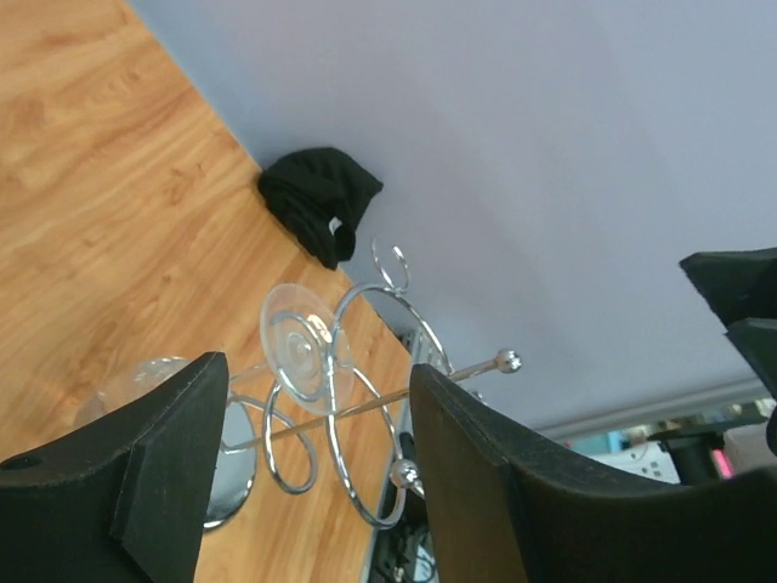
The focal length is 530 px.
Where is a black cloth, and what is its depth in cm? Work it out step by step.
Position in the image: (317, 188)
Edge pixels: (277, 160), (356, 227)
Span in pixels = √((356 - 277)² + (227 - 160)²) = 104 px
Actual span ≈ 13.9 cm
Distance = focal length × actual span / span in pixels = 530 × 13.9 / 104 = 70.8 cm
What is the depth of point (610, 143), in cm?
64.6
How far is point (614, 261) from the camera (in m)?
0.734
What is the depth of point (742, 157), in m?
0.612
